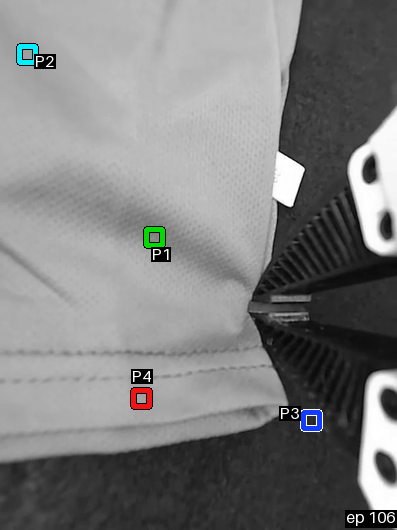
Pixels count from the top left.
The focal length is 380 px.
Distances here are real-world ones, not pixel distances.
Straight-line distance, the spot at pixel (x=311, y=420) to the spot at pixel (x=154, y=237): 8cm.
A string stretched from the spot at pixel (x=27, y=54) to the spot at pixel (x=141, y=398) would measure 11cm.
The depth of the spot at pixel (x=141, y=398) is 10cm.
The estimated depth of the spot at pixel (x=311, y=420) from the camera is 13cm.
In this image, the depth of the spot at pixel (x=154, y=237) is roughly 12cm.
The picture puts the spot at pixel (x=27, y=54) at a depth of 11cm.
